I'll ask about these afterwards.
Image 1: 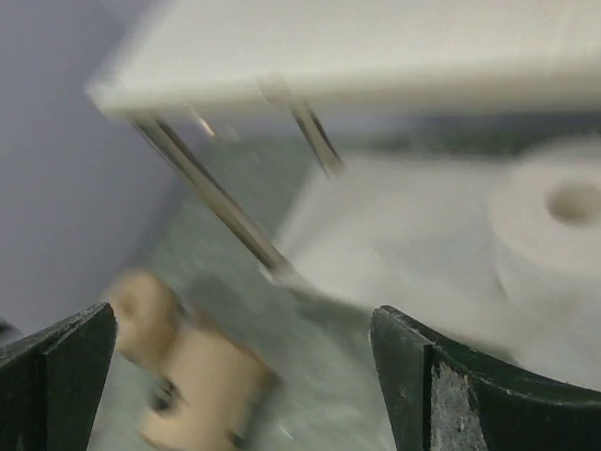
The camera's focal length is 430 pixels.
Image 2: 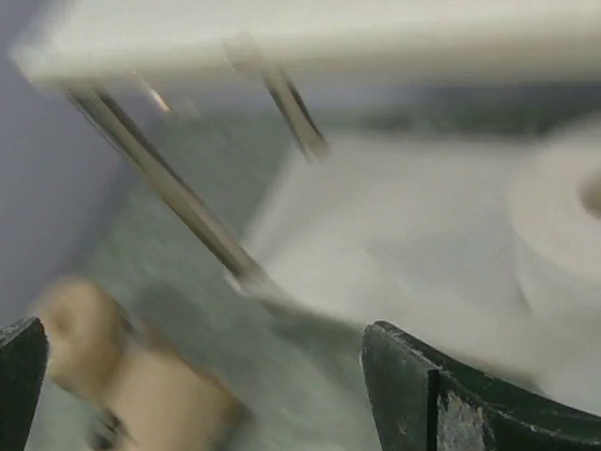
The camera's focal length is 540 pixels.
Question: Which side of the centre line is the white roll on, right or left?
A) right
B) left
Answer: A)

